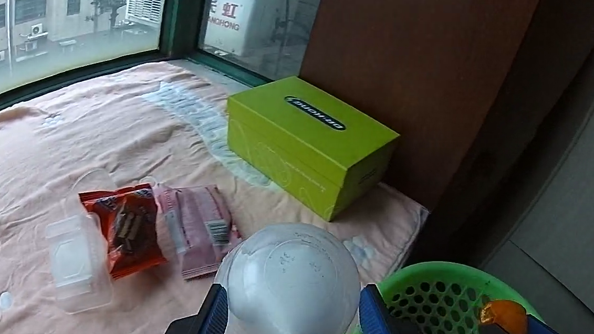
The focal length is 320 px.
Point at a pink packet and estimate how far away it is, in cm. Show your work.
Location: (202, 231)
Edges: (169, 234), (230, 213)
Span in the image = √((230 - 169)² + (234 - 213)²) = 65 px
Actual span ≈ 7.0 cm
Depth = focal length · actual span / span in the image = 320 · 7.0 / 65 = 34.5 cm
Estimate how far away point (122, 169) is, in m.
0.39
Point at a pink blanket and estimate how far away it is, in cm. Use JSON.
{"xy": [147, 122], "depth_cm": 49.2}
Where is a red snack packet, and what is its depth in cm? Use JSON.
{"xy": [127, 212], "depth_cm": 27.3}
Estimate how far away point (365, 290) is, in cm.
11.4
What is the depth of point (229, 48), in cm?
98.6
